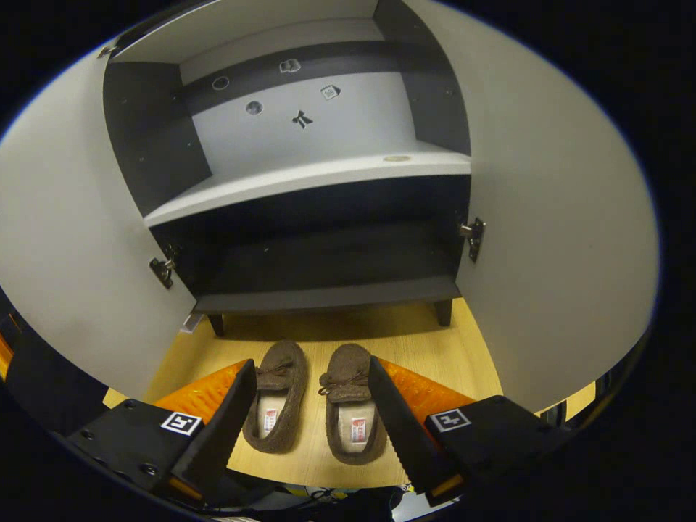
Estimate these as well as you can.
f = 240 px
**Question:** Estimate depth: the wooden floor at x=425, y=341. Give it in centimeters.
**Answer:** roughly 36.0 cm

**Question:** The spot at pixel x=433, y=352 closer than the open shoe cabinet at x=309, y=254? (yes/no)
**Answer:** yes

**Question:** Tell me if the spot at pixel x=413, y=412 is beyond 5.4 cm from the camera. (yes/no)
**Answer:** yes

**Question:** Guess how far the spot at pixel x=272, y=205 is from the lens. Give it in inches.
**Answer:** roughly 19.2 in

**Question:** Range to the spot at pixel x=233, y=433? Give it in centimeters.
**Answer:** roughly 6.9 cm

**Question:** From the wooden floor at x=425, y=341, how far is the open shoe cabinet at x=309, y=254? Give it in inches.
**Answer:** roughly 10.8 in

